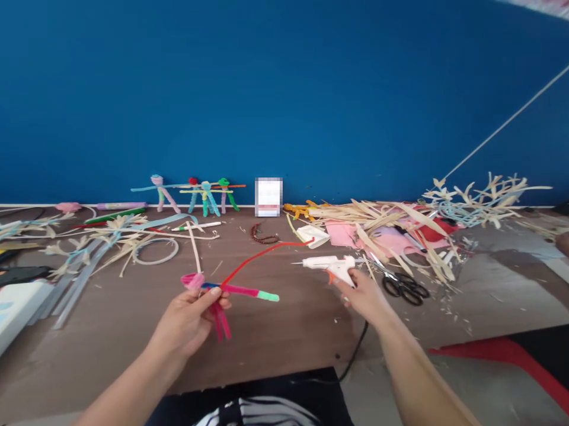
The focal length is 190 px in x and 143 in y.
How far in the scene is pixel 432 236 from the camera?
1.921 feet

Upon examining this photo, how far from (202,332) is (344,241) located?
15.69 inches

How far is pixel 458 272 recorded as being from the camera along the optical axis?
1.654 ft

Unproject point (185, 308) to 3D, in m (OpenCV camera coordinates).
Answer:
(-0.128, 0.165, 0.251)

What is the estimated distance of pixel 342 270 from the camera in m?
0.37

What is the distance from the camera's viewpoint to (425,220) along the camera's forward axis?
0.58m

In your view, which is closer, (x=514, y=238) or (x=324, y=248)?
(x=324, y=248)

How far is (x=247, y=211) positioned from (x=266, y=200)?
0.323 ft

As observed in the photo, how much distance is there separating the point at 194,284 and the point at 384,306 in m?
0.29

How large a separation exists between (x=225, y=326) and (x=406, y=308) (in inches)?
14.61

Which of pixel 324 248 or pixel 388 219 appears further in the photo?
pixel 388 219

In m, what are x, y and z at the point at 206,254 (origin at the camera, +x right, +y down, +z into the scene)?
(-0.181, 0.130, 0.447)

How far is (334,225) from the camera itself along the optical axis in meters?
0.59

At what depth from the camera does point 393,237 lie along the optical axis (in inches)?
22.15

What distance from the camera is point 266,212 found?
57.4 cm

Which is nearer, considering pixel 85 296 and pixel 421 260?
pixel 85 296

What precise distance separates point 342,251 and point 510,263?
0.50m

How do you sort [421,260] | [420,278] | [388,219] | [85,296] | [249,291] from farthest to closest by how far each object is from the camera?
[388,219]
[421,260]
[420,278]
[85,296]
[249,291]

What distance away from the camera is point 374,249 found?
521mm

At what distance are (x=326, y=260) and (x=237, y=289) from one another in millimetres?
193

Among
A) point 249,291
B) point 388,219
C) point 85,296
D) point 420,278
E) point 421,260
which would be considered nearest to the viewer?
point 249,291

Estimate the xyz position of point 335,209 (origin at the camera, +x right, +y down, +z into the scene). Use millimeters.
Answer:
(169, -14, 628)

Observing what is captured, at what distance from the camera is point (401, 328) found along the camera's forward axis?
0.927 feet
